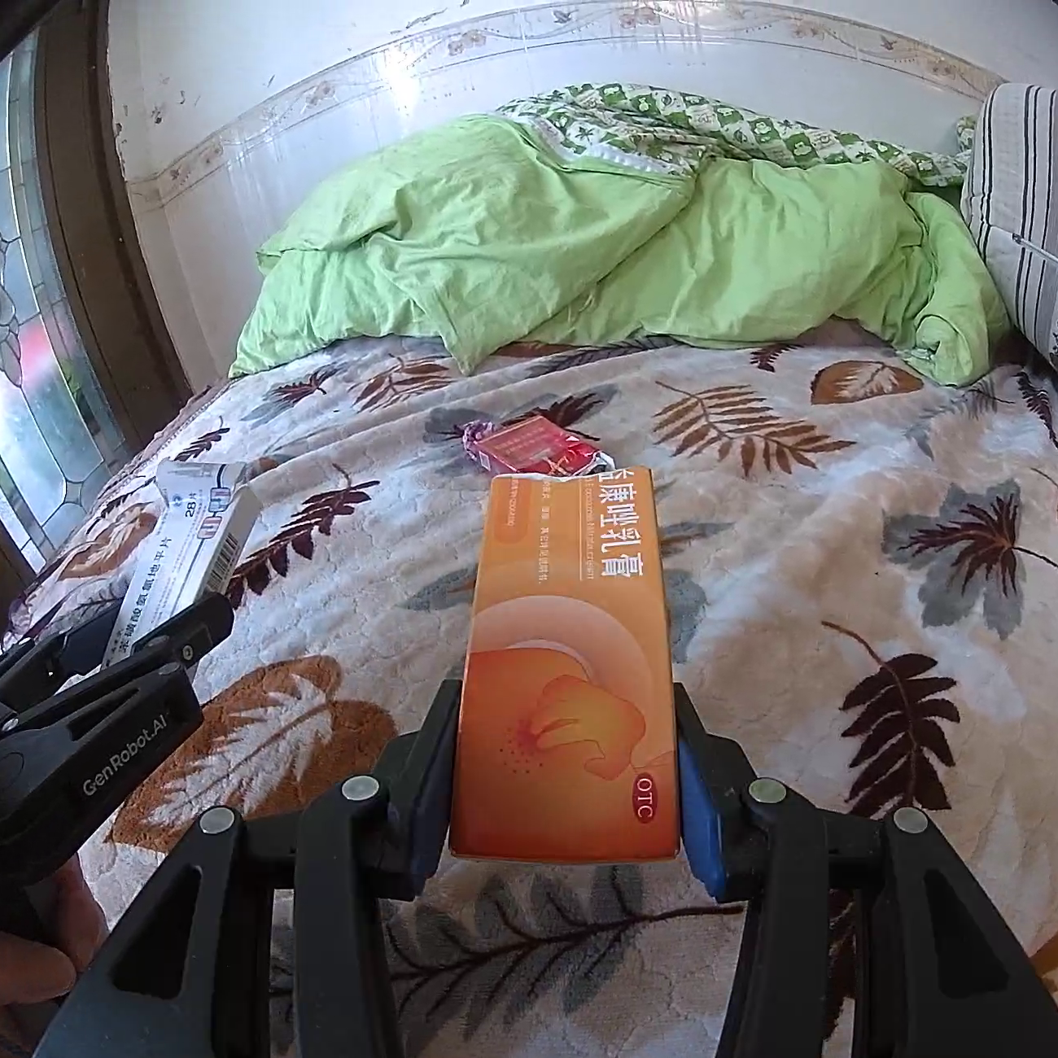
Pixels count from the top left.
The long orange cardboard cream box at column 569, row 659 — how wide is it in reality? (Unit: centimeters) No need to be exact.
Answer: about 4cm
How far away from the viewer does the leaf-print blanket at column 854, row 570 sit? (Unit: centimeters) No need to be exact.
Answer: about 23cm
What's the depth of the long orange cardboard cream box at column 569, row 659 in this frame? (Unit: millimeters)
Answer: about 107mm
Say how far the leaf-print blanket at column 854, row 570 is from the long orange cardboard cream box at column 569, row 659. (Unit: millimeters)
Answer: about 198mm
